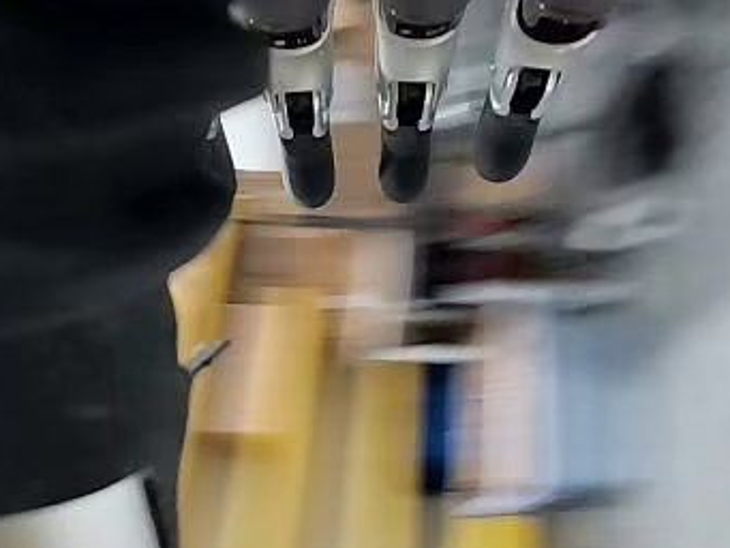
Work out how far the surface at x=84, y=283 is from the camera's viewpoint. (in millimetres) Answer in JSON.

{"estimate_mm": 60}

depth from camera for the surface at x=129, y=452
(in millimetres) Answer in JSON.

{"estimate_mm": 76}

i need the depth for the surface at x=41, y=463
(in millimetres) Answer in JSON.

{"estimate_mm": 70}

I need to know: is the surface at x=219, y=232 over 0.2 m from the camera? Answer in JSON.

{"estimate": false}

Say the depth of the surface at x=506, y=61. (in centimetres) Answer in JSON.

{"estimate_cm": 13.7}

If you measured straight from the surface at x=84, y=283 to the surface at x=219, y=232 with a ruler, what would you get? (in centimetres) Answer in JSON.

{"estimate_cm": 1.4}

